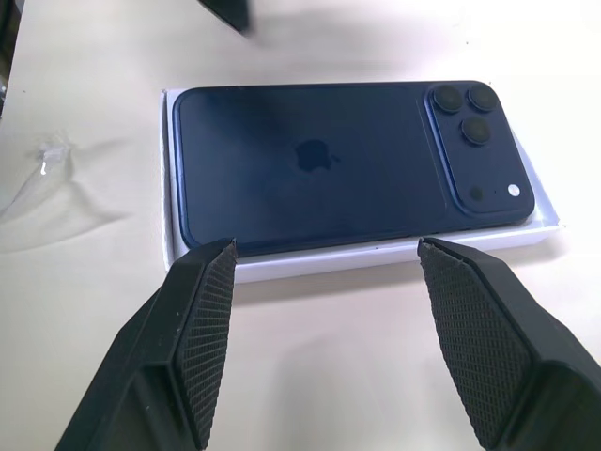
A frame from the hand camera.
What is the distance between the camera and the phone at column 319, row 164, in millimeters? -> 155 mm
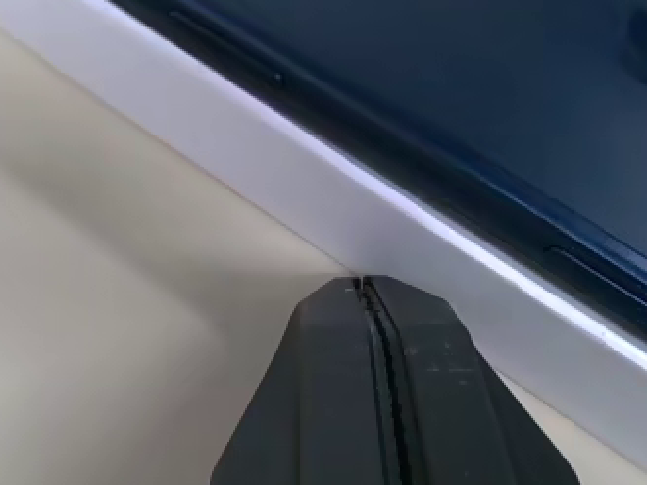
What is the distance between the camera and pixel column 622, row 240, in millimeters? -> 89 mm
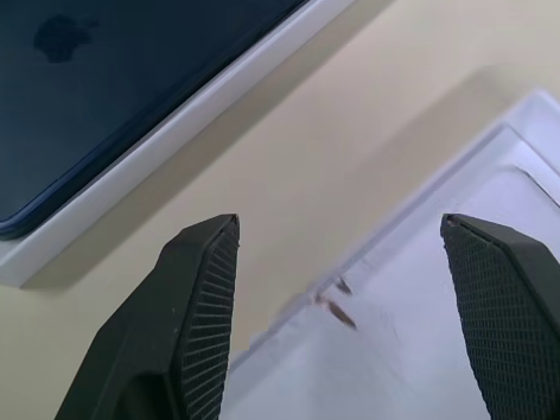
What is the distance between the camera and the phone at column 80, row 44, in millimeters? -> 161 mm
